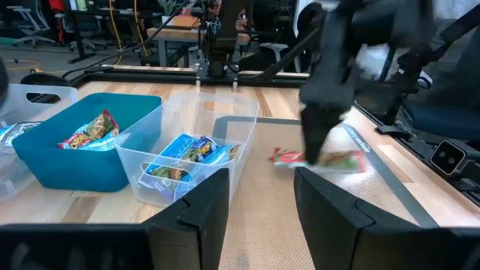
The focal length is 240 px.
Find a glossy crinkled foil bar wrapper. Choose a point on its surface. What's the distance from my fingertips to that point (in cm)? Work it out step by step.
Where the fingertips would meet: pixel (264, 179), depth: about 11.0 cm
Glossy crinkled foil bar wrapper: pixel (342, 161), depth: about 36.5 cm
Forward = object depth - fingertip depth = 36.5 - 11.0 = 25.5 cm
Right of the fingertips: about 14.1 cm
Down from the fingertips: about 1.8 cm
Total distance = sqrt(forward^2 + right^2 + down^2) = sqrt(25.5^2 + 14.1^2 + 1.8^2) = 29.2 cm
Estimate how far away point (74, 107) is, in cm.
36.5
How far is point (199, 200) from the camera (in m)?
0.073
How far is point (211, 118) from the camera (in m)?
0.520
